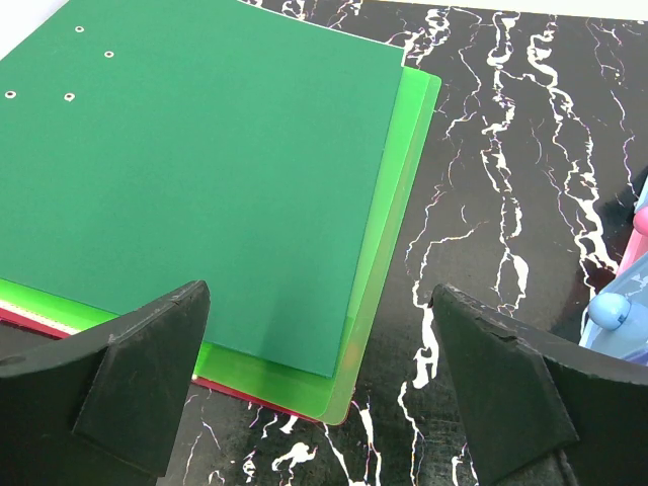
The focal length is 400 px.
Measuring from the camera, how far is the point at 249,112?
0.989 ft

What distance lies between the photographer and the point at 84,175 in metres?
0.247

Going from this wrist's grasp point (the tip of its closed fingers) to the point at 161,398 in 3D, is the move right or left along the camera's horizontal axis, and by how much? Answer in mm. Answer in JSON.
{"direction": "left", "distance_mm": 44}

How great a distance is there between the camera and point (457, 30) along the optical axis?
41.5 centimetres

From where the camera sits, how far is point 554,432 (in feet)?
0.240

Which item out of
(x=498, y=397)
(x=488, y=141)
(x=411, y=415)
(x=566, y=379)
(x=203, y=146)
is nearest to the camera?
(x=566, y=379)

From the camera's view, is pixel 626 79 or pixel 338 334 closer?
pixel 338 334

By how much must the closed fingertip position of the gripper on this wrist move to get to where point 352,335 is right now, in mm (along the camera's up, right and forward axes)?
(-33, 18, 85)

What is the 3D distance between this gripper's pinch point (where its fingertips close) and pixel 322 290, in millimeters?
92

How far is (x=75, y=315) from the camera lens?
0.752ft

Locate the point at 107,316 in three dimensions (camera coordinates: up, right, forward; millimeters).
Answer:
(-40, -125, 226)

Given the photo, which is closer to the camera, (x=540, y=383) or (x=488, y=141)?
(x=540, y=383)

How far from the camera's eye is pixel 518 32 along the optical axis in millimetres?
410

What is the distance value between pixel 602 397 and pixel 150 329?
0.321 ft

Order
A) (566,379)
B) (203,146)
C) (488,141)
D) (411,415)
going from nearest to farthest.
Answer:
(566,379), (411,415), (203,146), (488,141)

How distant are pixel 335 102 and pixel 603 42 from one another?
0.297 metres

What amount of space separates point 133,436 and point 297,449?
0.131m

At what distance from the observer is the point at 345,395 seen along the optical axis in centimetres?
21.7

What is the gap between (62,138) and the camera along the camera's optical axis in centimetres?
25.6

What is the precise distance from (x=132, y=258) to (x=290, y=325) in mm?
100

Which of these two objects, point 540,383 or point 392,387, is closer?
point 540,383

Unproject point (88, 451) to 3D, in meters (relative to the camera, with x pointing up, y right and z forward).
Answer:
(-0.040, -0.046, 0.076)

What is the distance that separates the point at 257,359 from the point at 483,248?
0.165 meters

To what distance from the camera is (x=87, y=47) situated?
0.298 meters

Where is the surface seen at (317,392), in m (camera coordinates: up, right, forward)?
(-0.080, -0.004, 0.216)

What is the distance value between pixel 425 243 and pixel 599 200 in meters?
0.137

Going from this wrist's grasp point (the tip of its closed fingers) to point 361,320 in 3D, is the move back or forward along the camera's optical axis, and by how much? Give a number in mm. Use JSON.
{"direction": "forward", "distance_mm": 90}
